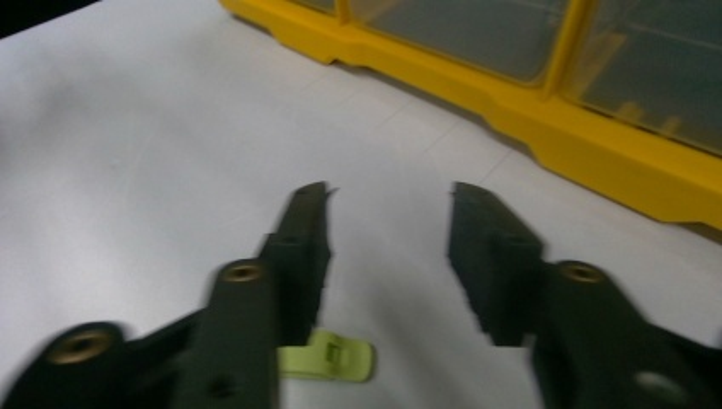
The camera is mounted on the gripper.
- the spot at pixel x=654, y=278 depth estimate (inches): 5.1
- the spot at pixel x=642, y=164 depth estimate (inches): 5.1
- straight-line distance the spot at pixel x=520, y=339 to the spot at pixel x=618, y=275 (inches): 3.2
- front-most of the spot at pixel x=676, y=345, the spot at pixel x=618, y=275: spot at pixel x=676, y=345
